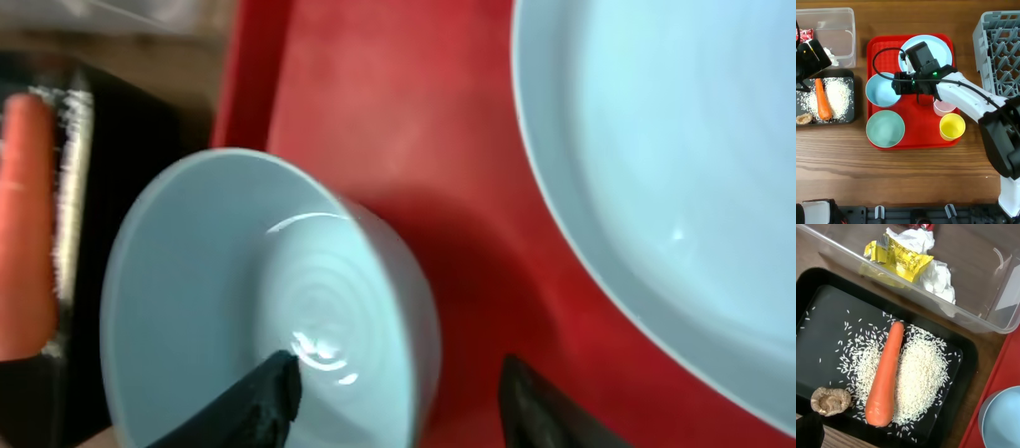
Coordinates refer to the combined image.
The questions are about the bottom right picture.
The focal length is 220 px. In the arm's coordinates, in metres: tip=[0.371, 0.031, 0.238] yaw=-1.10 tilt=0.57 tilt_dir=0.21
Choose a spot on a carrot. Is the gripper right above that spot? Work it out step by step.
Carrot: pixel (883, 382)
Spot straight below the gripper: (904, 382)
Error right in the image ~ -0.030 m
Error up in the image ~ 0.002 m
Image right, in the arm's axes = (cos(yaw), sin(yaw)) = (cos(-1.10), sin(-1.10)) = (0.454, -0.891)
Image up, in the arm's axes = (-sin(yaw), cos(yaw)) = (0.891, 0.454)
Move = error right * image right + error up * image up = -0.030 * (0.454, -0.891) + 0.002 * (0.891, 0.454) = (-0.012, 0.028) m
Goal = tip + move = (0.371, 0.031) + (-0.012, 0.028) = (0.359, 0.059) m
Length of the move = sqrt((-0.012)**2 + 0.028**2) = 0.030 m
Lined up (within 0.02 m)? 0.030 >= 0.02, so no
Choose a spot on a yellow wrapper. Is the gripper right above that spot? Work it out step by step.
Yellow wrapper: pixel (896, 254)
Spot straight below the gripper: (904, 382)
Error right in the image ~ -0.016 m
Error up in the image ~ 0.174 m
Image right, in the arm's axes = (cos(yaw), sin(yaw)) = (cos(-1.10), sin(-1.10)) = (0.454, -0.891)
Image up, in the arm's axes = (-sin(yaw), cos(yaw)) = (0.891, 0.454)
Move = error right * image right + error up * image up = -0.016 * (0.454, -0.891) + 0.174 * (0.891, 0.454) = (0.148, 0.093) m
Goal = tip + move = (0.371, 0.031) + (0.148, 0.093) = (0.519, 0.124) m
Length of the move = sqrt(0.148**2 + 0.093**2) = 0.175 m
Lined up (within 0.02 m)? 0.175 >= 0.02, so no
